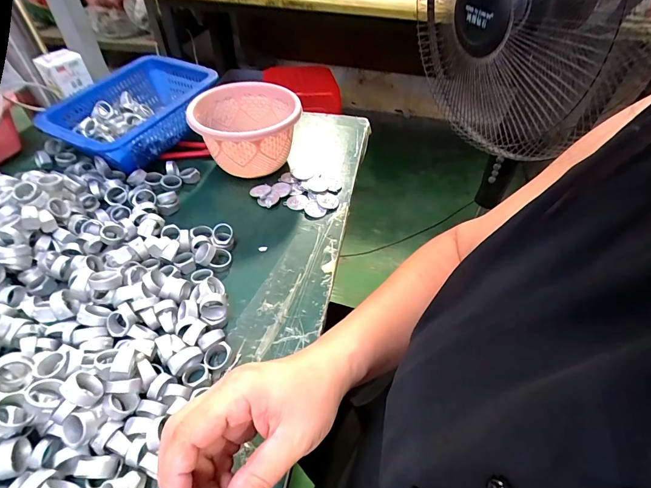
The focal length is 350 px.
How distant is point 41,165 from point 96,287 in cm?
29.4

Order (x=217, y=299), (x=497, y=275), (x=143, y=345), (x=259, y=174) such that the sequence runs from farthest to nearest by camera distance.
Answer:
1. (x=259, y=174)
2. (x=217, y=299)
3. (x=143, y=345)
4. (x=497, y=275)

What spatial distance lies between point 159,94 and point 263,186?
27.2cm

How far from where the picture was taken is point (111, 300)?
1.109 ft

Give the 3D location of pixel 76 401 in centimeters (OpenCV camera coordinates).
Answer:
(-18.1, 11.4, 25.3)

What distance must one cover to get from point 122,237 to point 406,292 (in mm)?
316

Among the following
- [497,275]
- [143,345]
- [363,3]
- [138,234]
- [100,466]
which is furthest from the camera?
[363,3]

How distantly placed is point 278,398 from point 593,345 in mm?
161

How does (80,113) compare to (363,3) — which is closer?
(80,113)

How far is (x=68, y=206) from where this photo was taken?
1.340 ft

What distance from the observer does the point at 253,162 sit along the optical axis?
1.520 ft

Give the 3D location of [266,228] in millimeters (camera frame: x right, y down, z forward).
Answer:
(-73, -20, 432)

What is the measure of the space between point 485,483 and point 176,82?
2.066 feet

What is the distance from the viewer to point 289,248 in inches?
16.18

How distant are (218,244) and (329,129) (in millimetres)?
307

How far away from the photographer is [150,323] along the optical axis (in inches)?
12.92

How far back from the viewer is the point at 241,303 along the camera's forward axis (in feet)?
1.19

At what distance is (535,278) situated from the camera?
18.0 centimetres

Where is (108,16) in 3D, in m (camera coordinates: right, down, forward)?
(-0.878, -0.921, 1.409)

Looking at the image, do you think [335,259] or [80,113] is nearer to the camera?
[335,259]

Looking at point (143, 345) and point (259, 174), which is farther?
point (259, 174)

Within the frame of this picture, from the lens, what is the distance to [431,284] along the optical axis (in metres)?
0.31

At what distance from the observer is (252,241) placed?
41.7 cm
